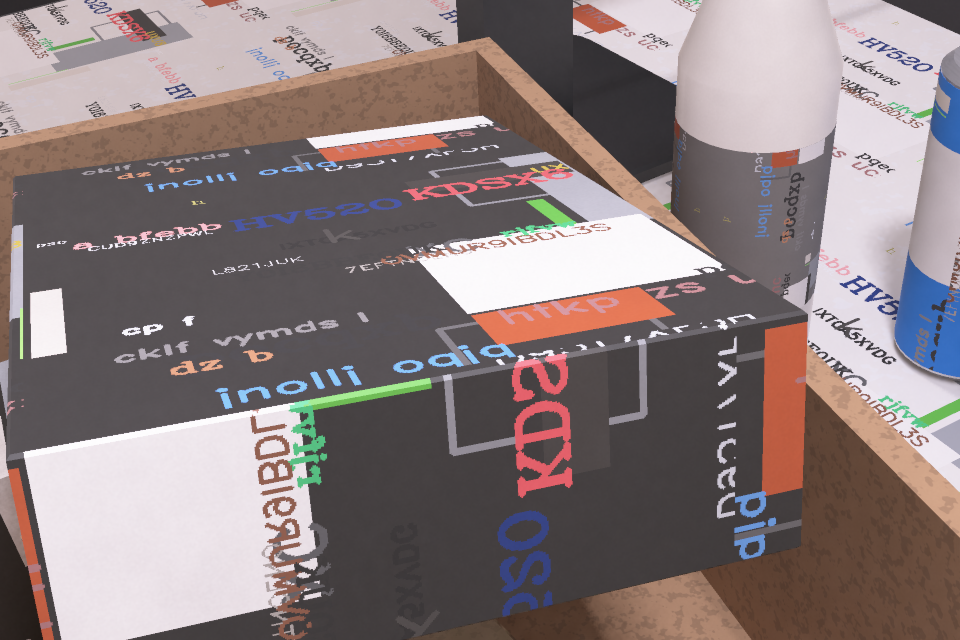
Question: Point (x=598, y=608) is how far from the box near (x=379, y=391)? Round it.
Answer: 23 centimetres

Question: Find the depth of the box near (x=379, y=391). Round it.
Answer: 25 centimetres

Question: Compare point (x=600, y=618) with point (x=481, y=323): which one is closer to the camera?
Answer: point (x=481, y=323)

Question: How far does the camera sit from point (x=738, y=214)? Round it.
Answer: 50 centimetres

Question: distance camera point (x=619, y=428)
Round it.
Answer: 27 centimetres

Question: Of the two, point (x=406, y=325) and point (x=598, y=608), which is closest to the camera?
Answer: point (x=406, y=325)

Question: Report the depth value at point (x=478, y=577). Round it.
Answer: 27 centimetres

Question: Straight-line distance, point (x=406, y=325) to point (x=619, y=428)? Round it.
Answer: 5 centimetres

